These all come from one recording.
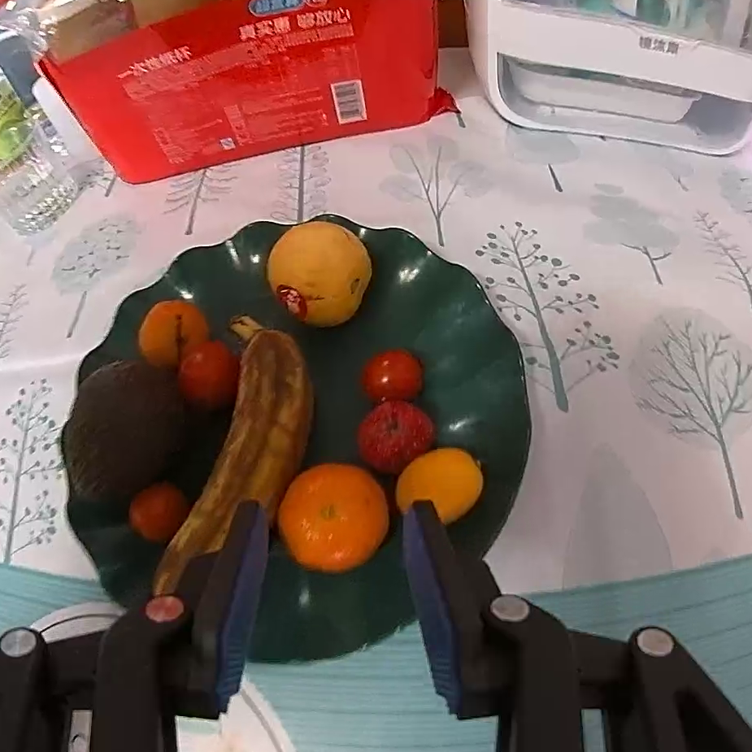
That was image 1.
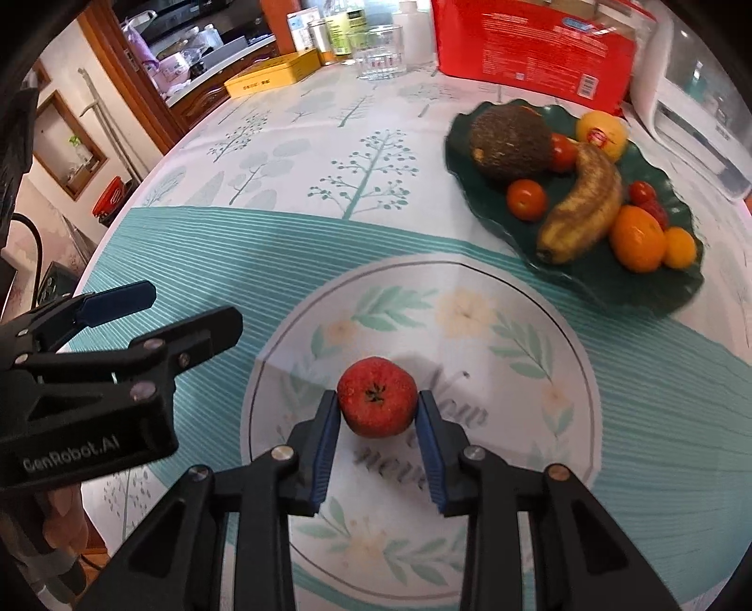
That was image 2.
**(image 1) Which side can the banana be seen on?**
Left.

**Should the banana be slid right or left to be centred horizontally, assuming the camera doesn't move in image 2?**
Left.

